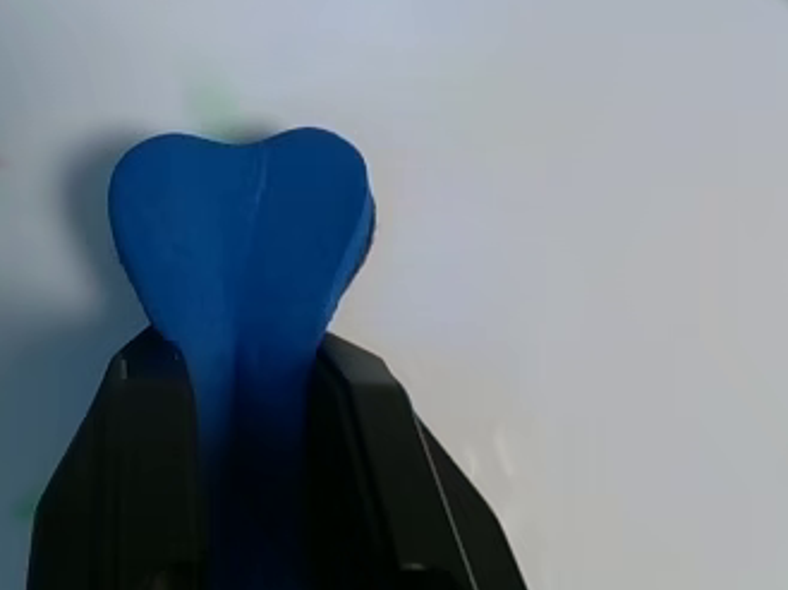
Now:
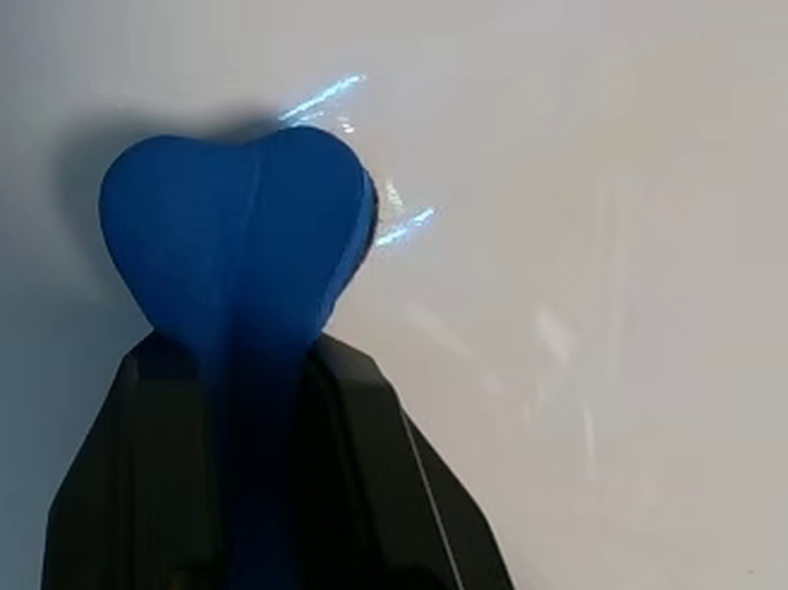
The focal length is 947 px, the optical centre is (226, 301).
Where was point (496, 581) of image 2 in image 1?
on the gripper
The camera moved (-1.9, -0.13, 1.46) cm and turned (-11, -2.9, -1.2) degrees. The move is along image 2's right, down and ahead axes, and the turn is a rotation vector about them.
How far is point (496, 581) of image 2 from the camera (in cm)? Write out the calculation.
Same point in image 1: it moves with the camera, so can't triangulate
Estimated depth ~ 8.8 cm
